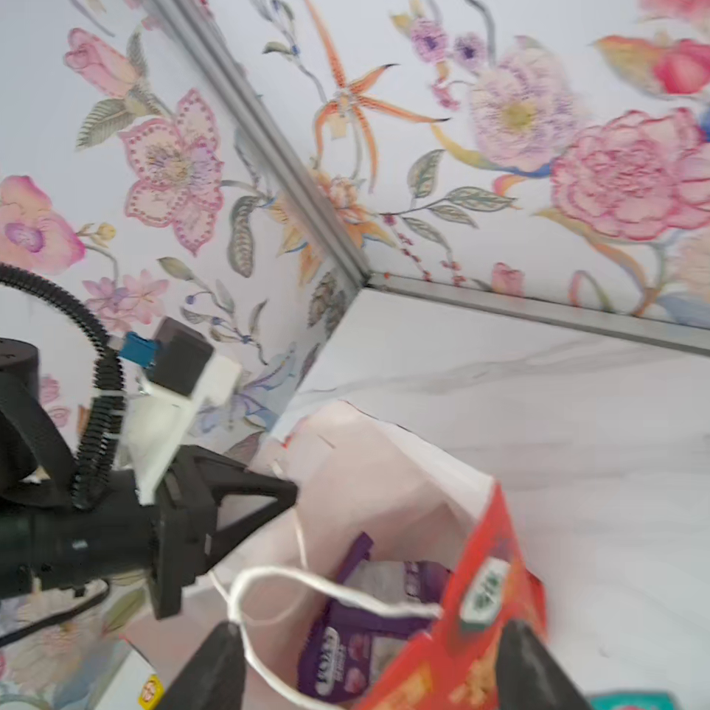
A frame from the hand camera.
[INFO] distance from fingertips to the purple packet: 338 mm.
